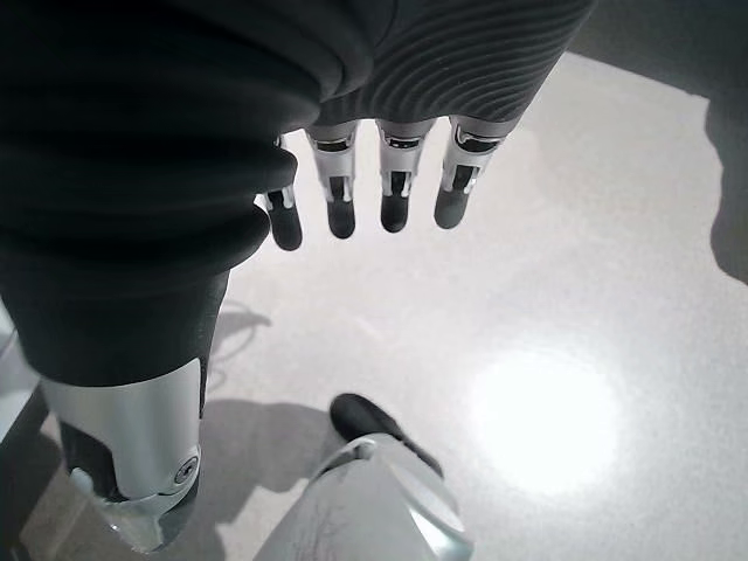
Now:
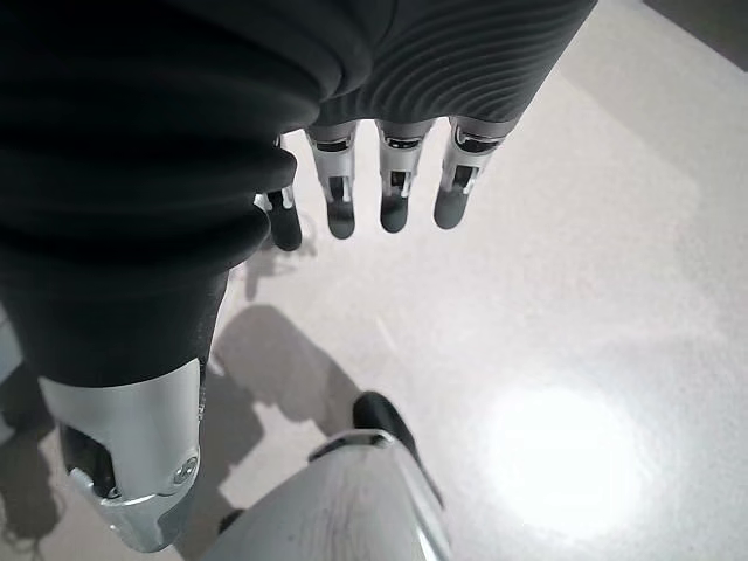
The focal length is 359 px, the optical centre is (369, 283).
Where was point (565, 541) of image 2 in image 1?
[556, 442]
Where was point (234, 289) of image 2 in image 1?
hidden
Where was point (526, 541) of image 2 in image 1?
[526, 457]
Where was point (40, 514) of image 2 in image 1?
out of view
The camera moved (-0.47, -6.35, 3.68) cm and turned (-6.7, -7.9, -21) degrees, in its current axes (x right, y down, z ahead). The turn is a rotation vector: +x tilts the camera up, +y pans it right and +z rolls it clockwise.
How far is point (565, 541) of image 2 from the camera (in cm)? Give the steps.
In image 1: (556, 442)
Lens distortion: small
With the camera's turn undone = (556, 442) rotated by (6.7, 7.9, 21) degrees = (545, 469)
Disparity in y = 469 − 541 = -72 px
Pixels from centre = 469 − 283 = 186 px
Depth = (focal length × move down − pixels from centre × move ahead) / disparity = (359 × (-6.35) − 186 × 3.68) / (-72) = (-2279.65 − 684.48) / (-72) = -2964.13 / (-72) = 41.2 cm
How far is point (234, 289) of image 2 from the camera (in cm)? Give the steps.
In image 1: hidden, so can't triangulate
Estimated depth ≈ 47.5 cm
